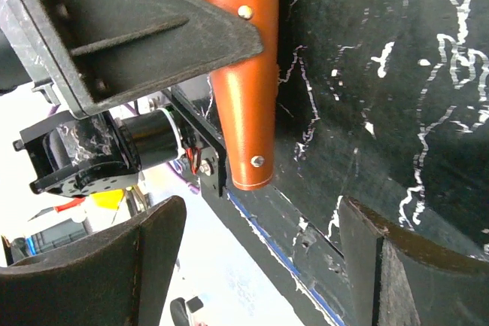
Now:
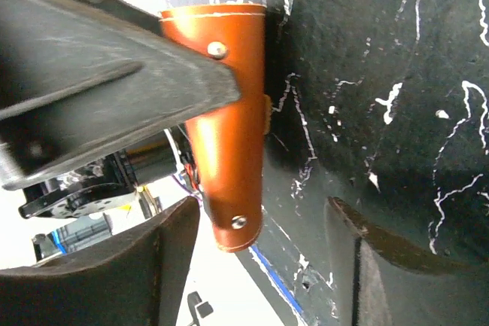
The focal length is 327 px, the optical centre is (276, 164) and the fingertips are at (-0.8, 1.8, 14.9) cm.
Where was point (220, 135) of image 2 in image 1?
[243, 86]
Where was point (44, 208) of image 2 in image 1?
[55, 183]
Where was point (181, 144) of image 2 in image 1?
[183, 129]
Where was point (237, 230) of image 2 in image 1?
[255, 169]
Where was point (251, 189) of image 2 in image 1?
[266, 136]
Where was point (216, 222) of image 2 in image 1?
[237, 162]
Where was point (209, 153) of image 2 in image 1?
[234, 101]
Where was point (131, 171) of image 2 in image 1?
[135, 153]
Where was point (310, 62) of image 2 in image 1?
[316, 33]
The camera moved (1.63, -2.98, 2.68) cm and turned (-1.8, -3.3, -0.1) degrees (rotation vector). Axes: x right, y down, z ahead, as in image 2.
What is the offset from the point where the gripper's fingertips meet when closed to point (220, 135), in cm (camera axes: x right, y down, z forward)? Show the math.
In image 1: (243, 86)
Lens distortion: small
Without the rotation = (243, 86) rotated by (1.8, 3.3, 0.1) degrees = (262, 75)
Parallax in y = 75 − 135 = -60 px
Pixels from centre = 75 − 164 = -89 px
Depth = (focal length × move down − pixels from centre × move ahead) / parallax = (327 × (-2.98) − (-89) × 2.68) / (-60) = (-974.46 − (-238.52)) / (-60) = -735.94 / (-60) = 12.3 cm
Right of the camera = (x − centre x) × depth / focal length = (220 − 276) × 12.3 / 327 = -2.1 cm
Down from the camera = (y − centre y) × depth / focal length = (135 − 164) × 12.3 / 327 = -1.1 cm
Offset = (right, down, depth) − fingertips = (-2.1, -1.1, 12.3) − (-0.8, 1.8, 14.9) = (-1.3, -2.9, -2.6) cm
Would closing now pinch that exact spot? no
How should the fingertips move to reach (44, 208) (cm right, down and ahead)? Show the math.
In image 1: (55, 183)
Lens distortion: small
Without the rotation = (55, 183) rotated by (1.8, 3.3, 0.1) degrees = (82, 172)
Parallax in x = 82 − 44 = 38 px
Pixels from centre = 82 − 276 = -194 px
Depth = (focal length × move right − pixels from centre × move ahead) / parallax = (327 × 1.63 − (-194) × 2.68) / 38 = (533.01 − (-519.92)) / 38 = 1052.93 / 38 = 27.7 cm
Right of the camera ≈ -20.0 cm
Down from the camera ≈ 3.7 cm
Offset = (right, down, depth) − fingertips = (-20.0, 3.7, 27.7) − (-0.8, 1.8, 14.9) = (-19.2, 1.9, 12.8) cm
Would closing now pinch that exact spot? no
